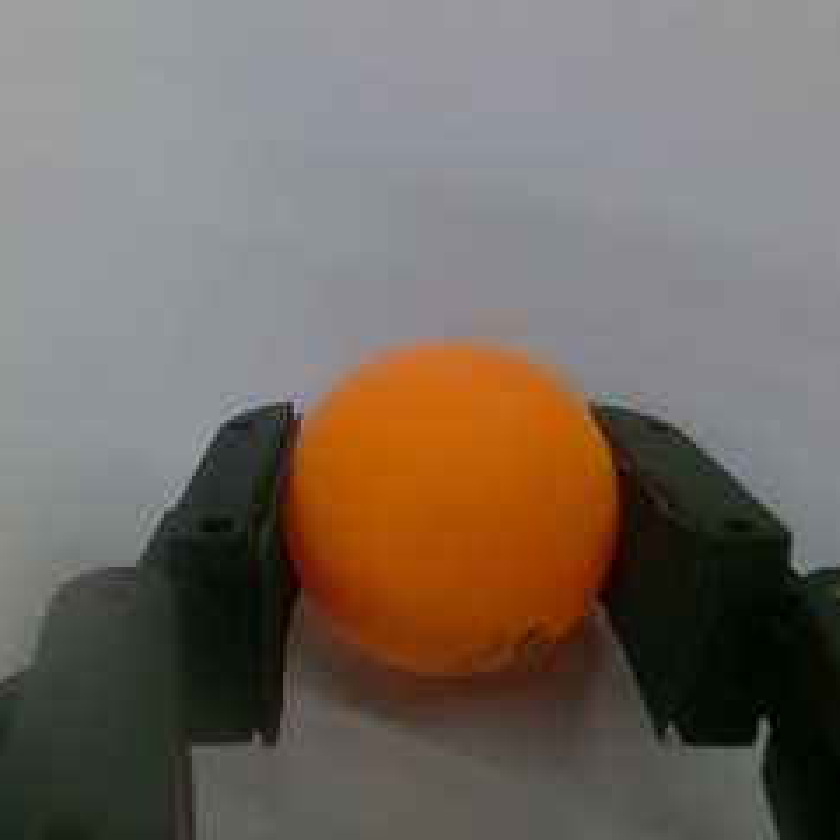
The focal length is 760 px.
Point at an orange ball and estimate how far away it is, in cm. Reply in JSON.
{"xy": [453, 498], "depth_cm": 7.1}
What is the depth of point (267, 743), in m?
0.09
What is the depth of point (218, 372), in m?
0.12
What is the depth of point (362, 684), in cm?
9.9
